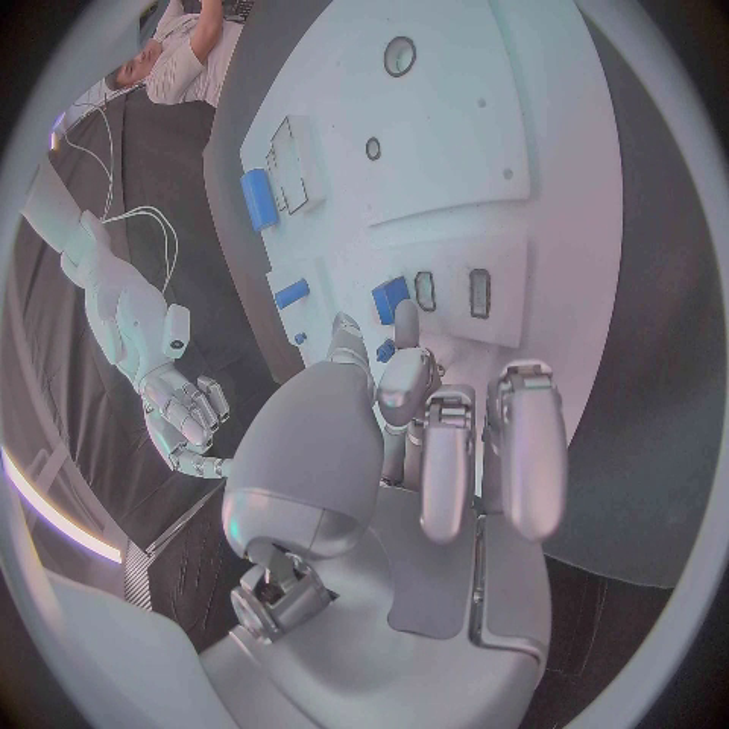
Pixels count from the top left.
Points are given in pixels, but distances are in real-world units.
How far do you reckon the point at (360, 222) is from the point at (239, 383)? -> 1172 millimetres
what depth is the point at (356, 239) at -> 157 millimetres
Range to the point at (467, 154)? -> 74 millimetres
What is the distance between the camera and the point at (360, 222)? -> 146 millimetres
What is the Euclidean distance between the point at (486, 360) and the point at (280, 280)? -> 263 millimetres
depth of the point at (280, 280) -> 263 millimetres
